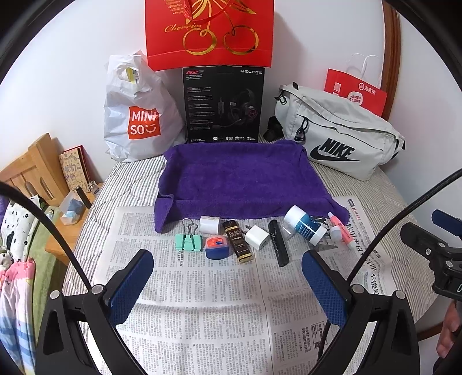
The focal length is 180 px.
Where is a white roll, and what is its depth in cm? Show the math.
Pixel: (209, 224)
Endpoints: (198, 225), (219, 227)
Apparent span = √((219 − 198)² + (227 − 225)²) = 21 px
True span ≈ 3.3 cm
Distance from the camera = focal length × true span ÷ apparent span = 180 × 3.3 ÷ 21 = 28.3 cm
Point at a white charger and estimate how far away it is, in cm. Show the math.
Pixel: (257, 237)
Endpoints: (248, 244), (265, 230)
Apparent span = √((265 − 248)² + (244 − 230)²) = 22 px
True span ≈ 3.4 cm
Distance from the camera = focal length × true span ÷ apparent span = 180 × 3.4 ÷ 22 = 27.8 cm
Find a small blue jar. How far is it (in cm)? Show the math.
Pixel: (218, 247)
Endpoints: (204, 250), (229, 244)
Apparent span = √((229 − 204)² + (250 − 244)²) = 26 px
True span ≈ 3.7 cm
Distance from the camera = focal length × true span ÷ apparent span = 180 × 3.7 ÷ 26 = 25.6 cm
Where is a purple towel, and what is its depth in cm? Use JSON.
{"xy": [245, 179], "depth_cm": 39.0}
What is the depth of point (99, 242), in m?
0.27
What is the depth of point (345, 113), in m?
0.37
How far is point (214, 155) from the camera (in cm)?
44.5
